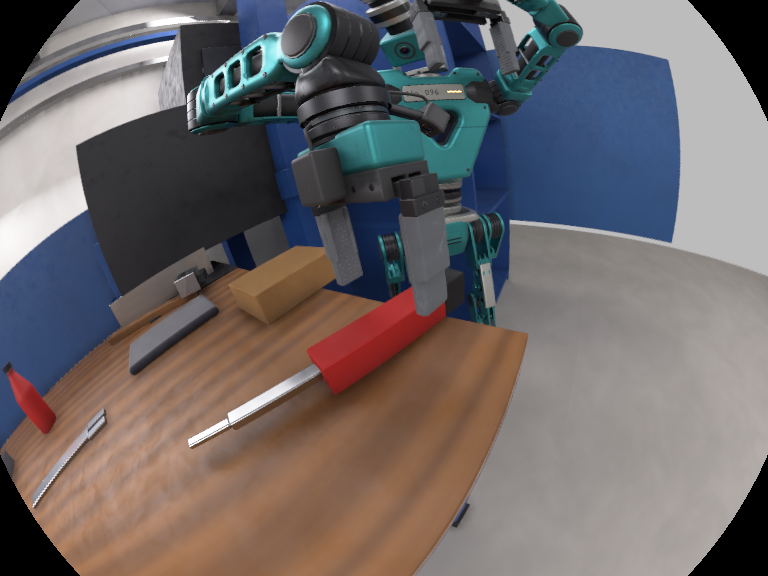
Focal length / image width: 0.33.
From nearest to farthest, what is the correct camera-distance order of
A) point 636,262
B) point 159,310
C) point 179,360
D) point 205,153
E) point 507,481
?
point 179,360
point 159,310
point 205,153
point 507,481
point 636,262

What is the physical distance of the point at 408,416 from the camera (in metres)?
0.178

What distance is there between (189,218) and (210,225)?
73 millimetres

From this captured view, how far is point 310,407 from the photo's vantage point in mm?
200

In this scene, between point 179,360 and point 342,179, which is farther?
point 179,360

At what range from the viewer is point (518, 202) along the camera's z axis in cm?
158.7

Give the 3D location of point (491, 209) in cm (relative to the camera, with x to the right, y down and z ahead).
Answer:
(56.0, -40.9, 119.0)

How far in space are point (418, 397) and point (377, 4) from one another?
703mm

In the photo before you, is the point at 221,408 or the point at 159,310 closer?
the point at 221,408

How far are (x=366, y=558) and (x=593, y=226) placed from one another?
2006 millimetres

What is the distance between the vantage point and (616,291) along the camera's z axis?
1410 mm

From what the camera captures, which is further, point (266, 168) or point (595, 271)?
point (595, 271)

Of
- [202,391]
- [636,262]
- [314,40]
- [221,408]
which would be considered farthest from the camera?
[636,262]

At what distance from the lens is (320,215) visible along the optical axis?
21.9cm

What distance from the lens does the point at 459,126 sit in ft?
1.650

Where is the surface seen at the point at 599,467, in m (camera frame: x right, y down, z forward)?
(0.865, 0.721, 0.557)

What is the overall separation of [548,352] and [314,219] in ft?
4.462

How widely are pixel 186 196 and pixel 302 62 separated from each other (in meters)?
0.673

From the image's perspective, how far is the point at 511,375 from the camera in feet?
0.614

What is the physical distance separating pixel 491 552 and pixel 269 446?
0.931 metres

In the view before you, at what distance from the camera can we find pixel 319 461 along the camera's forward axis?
15.2 centimetres

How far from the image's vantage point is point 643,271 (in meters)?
1.494

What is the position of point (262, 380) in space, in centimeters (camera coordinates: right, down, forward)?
(-13.1, 9.9, 23.7)
